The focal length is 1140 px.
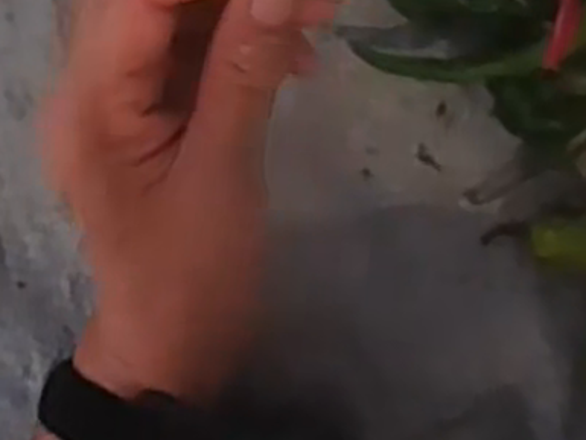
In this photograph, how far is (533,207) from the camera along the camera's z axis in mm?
395

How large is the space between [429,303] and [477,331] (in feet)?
0.063

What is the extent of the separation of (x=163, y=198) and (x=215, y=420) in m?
0.094

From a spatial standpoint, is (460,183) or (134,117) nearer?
(134,117)

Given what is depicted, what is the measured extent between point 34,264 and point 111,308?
4.12 inches

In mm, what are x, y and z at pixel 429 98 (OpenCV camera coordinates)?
(49, -43, 404)

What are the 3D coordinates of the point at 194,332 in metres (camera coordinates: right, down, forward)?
(-0.028, 0.033, 0.330)

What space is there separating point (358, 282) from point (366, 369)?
31mm

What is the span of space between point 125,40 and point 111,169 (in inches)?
1.37

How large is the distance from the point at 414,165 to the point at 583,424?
108 millimetres

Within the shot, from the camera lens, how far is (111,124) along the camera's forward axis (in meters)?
0.304

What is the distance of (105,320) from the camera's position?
0.340m

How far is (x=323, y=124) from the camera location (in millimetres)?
407

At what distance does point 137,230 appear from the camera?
12.35 inches

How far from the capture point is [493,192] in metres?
0.399

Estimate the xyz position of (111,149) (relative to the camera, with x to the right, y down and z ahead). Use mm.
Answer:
(-48, -18, 306)

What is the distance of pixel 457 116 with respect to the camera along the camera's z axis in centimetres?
40.3

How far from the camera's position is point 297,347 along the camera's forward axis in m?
0.405

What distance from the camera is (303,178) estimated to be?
1.339 feet
